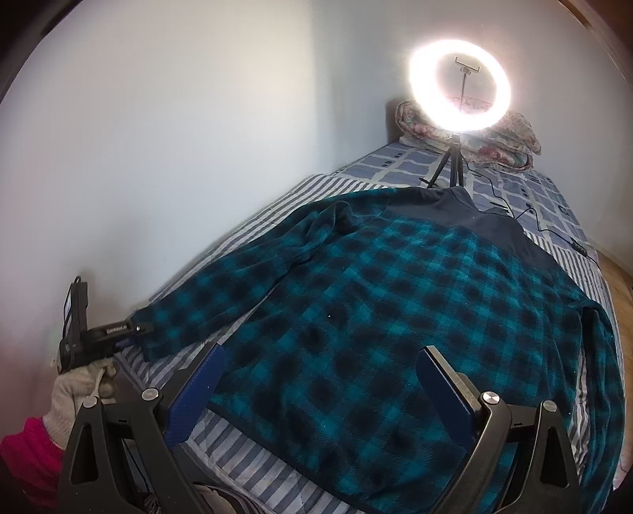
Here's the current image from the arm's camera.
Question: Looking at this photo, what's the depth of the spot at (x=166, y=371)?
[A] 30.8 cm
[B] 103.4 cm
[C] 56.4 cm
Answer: [A]

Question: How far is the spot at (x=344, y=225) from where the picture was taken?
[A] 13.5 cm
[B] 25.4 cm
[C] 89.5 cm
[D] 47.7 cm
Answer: [D]

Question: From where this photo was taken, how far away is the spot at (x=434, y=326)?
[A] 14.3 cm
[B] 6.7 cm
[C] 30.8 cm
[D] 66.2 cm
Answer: [C]

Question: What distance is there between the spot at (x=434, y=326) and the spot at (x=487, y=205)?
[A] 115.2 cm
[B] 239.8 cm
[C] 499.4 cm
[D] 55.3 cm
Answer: [D]

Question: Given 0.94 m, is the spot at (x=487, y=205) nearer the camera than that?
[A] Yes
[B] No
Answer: [A]

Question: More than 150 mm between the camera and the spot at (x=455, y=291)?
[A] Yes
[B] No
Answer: [A]

